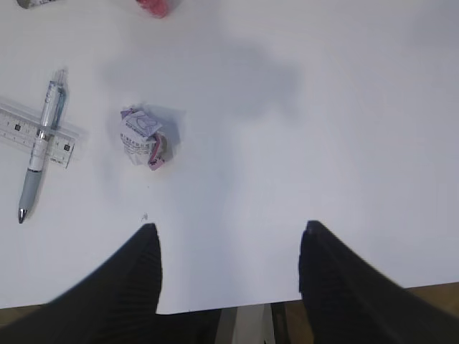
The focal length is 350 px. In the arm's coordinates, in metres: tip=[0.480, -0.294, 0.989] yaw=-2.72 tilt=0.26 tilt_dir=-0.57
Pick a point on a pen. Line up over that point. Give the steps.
Pen: at (56, 94)
Where the gripper would land: (254, 140)
Error right in the image ≈ -0.179 m
Error up in the image ≈ 0.039 m
Image right, in the arm's axes = (cos(yaw), sin(yaw)) = (cos(-2.72), sin(-2.72)) = (-0.912, -0.409)
Image up, in the arm's axes = (-sin(yaw), cos(yaw)) = (0.409, -0.912)
Move = error right · image right + error up · image up = -0.179 · (-0.912, -0.409) + 0.039 · (0.409, -0.912) = (0.179, 0.038) m
Goal = tip + move = (0.480, -0.294) + (0.179, 0.038) = (0.659, -0.256) m
Distance to move = √(0.179² + 0.038²) = 0.183 m
Lined up before the move (within 0.02 m)? 0.183 ≥ 0.02, so no
